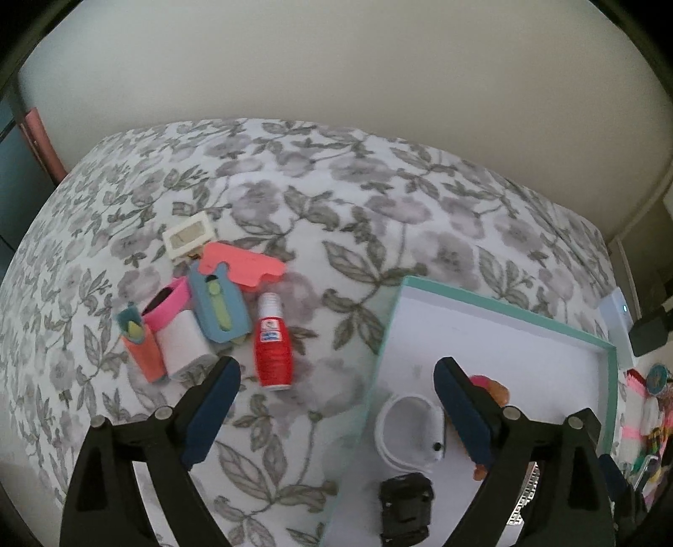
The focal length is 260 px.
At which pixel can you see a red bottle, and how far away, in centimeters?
[272, 351], 17.6 centimeters

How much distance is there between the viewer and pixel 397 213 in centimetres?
25.8

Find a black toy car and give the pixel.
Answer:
(406, 511)

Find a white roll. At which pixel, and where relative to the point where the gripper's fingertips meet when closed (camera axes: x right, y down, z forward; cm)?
[183, 341], offset (-11.5, 0.5, 3.9)

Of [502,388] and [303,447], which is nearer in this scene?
[502,388]

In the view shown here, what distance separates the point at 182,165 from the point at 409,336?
1.260ft

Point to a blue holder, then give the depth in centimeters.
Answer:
[217,309], 18.6 centimeters

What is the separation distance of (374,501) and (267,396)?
0.115m

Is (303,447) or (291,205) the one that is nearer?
(303,447)

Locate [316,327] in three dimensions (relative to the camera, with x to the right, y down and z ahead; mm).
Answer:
(-15, 30, 204)

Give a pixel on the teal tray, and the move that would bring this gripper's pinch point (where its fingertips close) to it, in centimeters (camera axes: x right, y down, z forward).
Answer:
[422,338], offset (7.0, 0.5, 6.6)

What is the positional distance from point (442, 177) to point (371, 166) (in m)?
0.095

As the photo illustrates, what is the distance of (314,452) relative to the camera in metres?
0.160

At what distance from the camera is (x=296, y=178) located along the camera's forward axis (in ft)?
0.928

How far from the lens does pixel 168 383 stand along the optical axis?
0.580 feet

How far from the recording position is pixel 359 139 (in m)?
0.326

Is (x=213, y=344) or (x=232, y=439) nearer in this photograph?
(x=232, y=439)

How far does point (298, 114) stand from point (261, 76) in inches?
3.98

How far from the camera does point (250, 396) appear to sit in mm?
178

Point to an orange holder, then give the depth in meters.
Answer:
(141, 349), 0.136 meters

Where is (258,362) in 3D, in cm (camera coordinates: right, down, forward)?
(-5.4, 5.3, 17.4)

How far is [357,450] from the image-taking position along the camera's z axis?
0.159 metres

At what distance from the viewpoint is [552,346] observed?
0.620 feet
